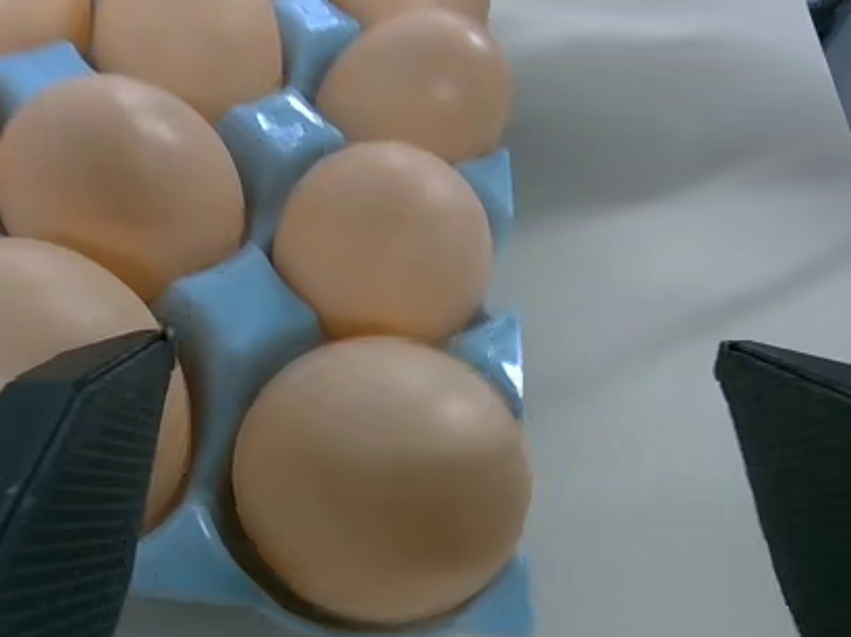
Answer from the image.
how wide would u say the corner egg at pixel (378, 480) is
(in cm) No need to be exact. Don't use digits.
four centimetres
Estimate depth: the corner egg at pixel (378, 480). (in cm) No need to be exact. Don't use digits.
eleven centimetres
